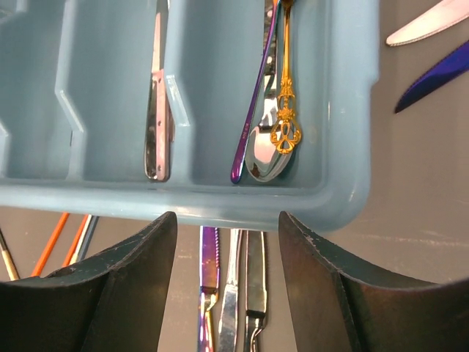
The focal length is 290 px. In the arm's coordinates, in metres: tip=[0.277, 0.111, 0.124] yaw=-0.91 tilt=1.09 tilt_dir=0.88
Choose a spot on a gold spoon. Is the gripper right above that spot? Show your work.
Gold spoon: at (290, 131)
Going straight down, the gripper lands at: (241, 218)
Error right in the picture ≈ 0.017 m
Error up in the picture ≈ 0.073 m
Picture right, in the arm's axes = (cos(yaw), sin(yaw)) = (cos(-0.91), sin(-0.91)) = (0.614, -0.790)
Picture up, in the arm's axes = (-sin(yaw), cos(yaw)) = (0.790, 0.614)
Move = error right * picture right + error up * picture up = 0.017 * (0.614, -0.790) + 0.073 * (0.790, 0.614) = (0.068, 0.031) m
New position = tip + move = (0.277, 0.111) + (0.068, 0.031) = (0.345, 0.142) m
Length of the move = sqrt(0.068^2 + 0.031^2) = 0.075 m
Lined up (within 0.02 m)? 0.075 >= 0.02, so no
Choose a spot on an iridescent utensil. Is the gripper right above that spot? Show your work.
Iridescent utensil: at (237, 169)
Going straight down, the gripper lands at: (241, 218)
Error right in the picture ≈ -0.030 m
Error up in the picture ≈ 0.045 m
Picture right, in the arm's axes = (cos(yaw), sin(yaw)) = (cos(-0.91), sin(-0.91)) = (0.614, -0.790)
Picture up, in the arm's axes = (-sin(yaw), cos(yaw)) = (0.790, 0.614)
Move = error right * picture right + error up * picture up = -0.030 * (0.614, -0.790) + 0.045 * (0.790, 0.614) = (0.017, 0.051) m
New position = tip + move = (0.277, 0.111) + (0.017, 0.051) = (0.294, 0.162) m
Length of the move = sqrt(0.017^2 + 0.051^2) = 0.054 m
Lined up (within 0.02 m)? 0.054 >= 0.02, so no
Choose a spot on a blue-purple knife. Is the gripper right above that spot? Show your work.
Blue-purple knife: at (455, 64)
Going straight down, the gripper lands at: (241, 218)
Error right in the picture ≈ 0.141 m
Error up in the picture ≈ 0.116 m
Picture right, in the arm's axes = (cos(yaw), sin(yaw)) = (cos(-0.91), sin(-0.91)) = (0.614, -0.790)
Picture up, in the arm's axes = (-sin(yaw), cos(yaw)) = (0.790, 0.614)
Move = error right * picture right + error up * picture up = 0.141 * (0.614, -0.790) + 0.116 * (0.790, 0.614) = (0.178, -0.040) m
New position = tip + move = (0.277, 0.111) + (0.178, -0.040) = (0.455, 0.071) m
Length of the move = sqrt(0.178^2 + (-0.040)^2) = 0.182 m
Lined up (within 0.02 m)? 0.182 >= 0.02, so no
